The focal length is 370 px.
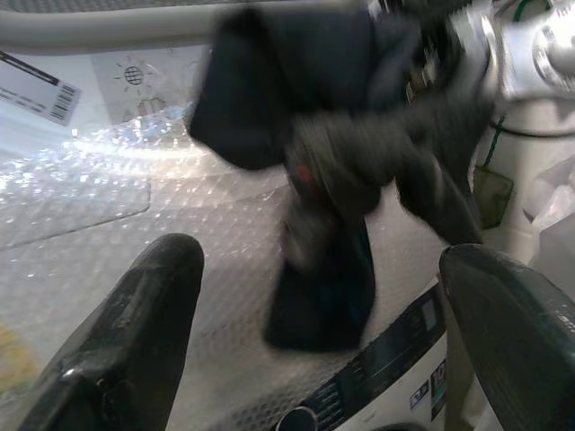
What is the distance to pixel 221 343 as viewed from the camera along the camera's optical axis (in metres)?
0.278

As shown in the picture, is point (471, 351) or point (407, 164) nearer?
point (471, 351)

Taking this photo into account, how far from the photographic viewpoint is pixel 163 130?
23.6cm

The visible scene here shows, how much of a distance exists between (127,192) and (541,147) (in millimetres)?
484

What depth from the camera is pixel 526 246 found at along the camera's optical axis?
51.5cm

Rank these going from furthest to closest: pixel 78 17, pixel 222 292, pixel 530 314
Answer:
pixel 222 292, pixel 78 17, pixel 530 314

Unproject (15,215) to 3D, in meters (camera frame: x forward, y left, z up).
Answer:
(0.187, 0.143, -0.001)

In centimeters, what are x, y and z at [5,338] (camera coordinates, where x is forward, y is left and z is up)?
(20.1, 16.0, -7.0)

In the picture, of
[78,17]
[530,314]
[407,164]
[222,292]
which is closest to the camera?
[530,314]

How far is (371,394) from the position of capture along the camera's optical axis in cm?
44.1

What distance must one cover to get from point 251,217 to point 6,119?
0.148 metres

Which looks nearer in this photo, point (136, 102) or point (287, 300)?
point (136, 102)

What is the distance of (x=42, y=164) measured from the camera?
0.198 metres

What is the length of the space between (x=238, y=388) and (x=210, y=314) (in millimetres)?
95

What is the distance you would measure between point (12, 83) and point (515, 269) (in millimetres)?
245

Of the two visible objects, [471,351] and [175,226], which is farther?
[175,226]

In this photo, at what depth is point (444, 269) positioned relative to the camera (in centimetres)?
10.1

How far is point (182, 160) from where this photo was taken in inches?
9.22

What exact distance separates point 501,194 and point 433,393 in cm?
30.4

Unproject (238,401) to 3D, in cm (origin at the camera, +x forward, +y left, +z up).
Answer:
(32.1, 4.7, -16.7)

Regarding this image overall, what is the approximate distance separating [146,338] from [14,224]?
173 millimetres

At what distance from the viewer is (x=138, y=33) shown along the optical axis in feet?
0.688

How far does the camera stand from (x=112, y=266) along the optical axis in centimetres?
21.7
